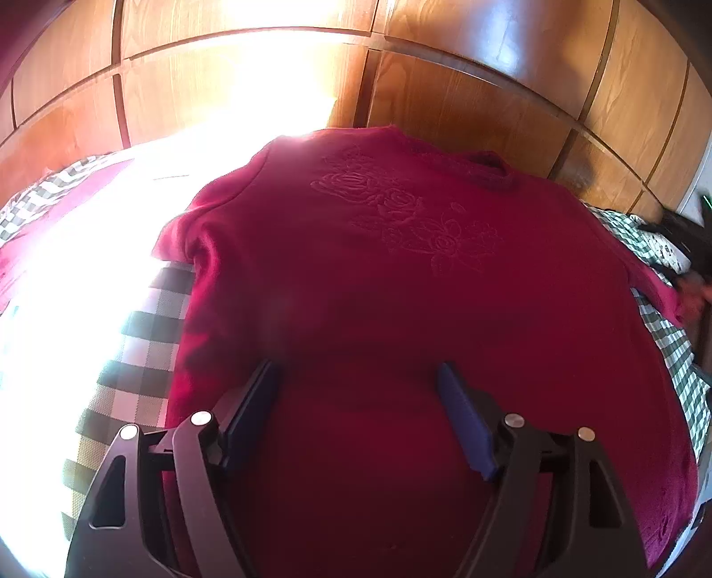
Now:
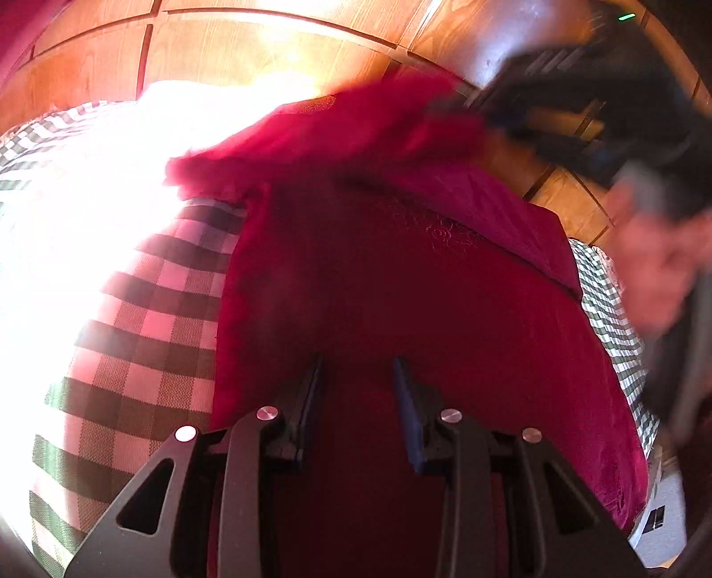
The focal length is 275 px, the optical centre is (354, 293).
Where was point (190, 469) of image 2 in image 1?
on the gripper
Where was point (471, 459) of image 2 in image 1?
on the gripper
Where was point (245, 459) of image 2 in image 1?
on the gripper
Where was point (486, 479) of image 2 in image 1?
on the gripper
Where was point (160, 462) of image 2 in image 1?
on the gripper
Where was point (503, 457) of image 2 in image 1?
on the gripper
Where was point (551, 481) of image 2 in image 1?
on the gripper
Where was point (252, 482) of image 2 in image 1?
on the gripper
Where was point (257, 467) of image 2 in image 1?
on the gripper
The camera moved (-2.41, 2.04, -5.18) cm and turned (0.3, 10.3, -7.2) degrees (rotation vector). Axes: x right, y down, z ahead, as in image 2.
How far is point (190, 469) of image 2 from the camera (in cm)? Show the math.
Match in image 1: it moves with the camera, so can't triangulate
Estimated depth ≈ 5.2 cm
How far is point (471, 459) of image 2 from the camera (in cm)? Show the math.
Match in image 1: it moves with the camera, so can't triangulate
Estimated depth ≈ 5.7 cm
